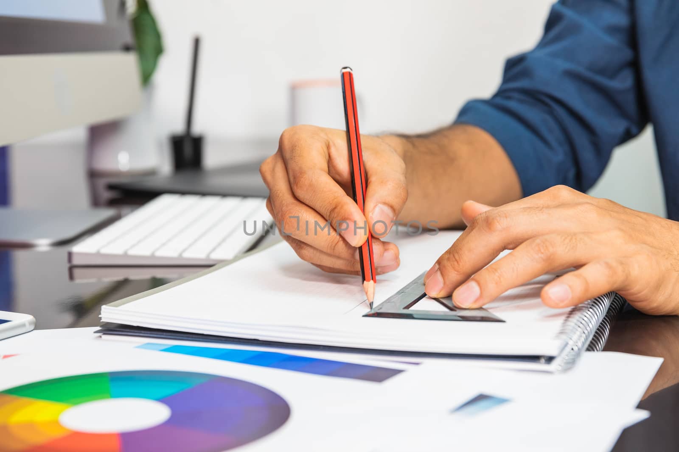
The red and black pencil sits 615 mm from the camera.
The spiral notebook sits 577 mm from the camera.
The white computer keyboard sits 797 mm from the camera.
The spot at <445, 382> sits 514 mm from the camera.
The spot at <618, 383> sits 512 mm from the camera.
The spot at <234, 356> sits 554 mm from the camera.
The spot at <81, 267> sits 751 mm from the camera.
